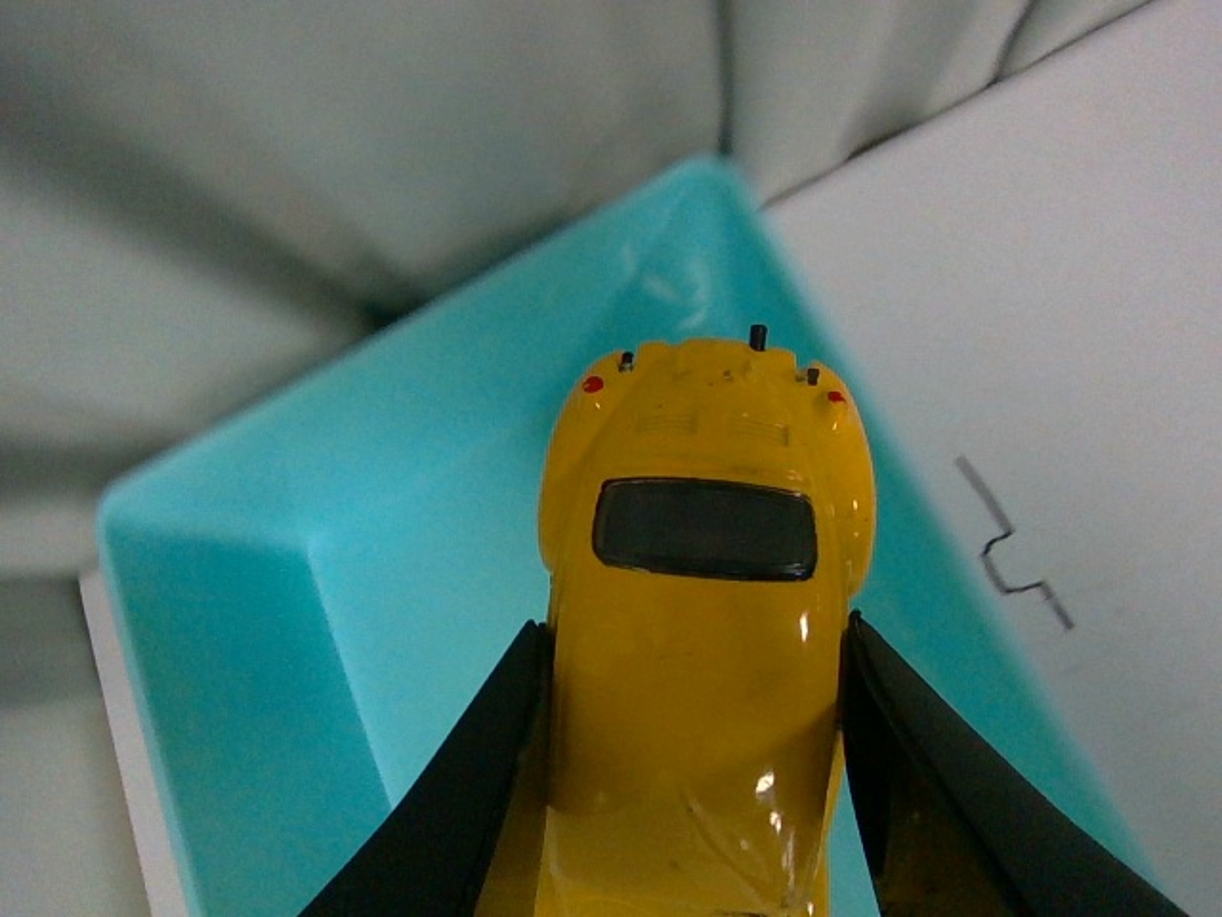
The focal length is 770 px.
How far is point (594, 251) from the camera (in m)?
0.234
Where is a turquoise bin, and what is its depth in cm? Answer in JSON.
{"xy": [325, 572], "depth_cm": 33.8}
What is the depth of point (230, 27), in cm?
14.0
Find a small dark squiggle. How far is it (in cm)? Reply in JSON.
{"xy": [1003, 587], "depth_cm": 28.2}
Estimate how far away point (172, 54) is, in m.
0.143
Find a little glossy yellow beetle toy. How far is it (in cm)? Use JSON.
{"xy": [707, 505], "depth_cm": 8.9}
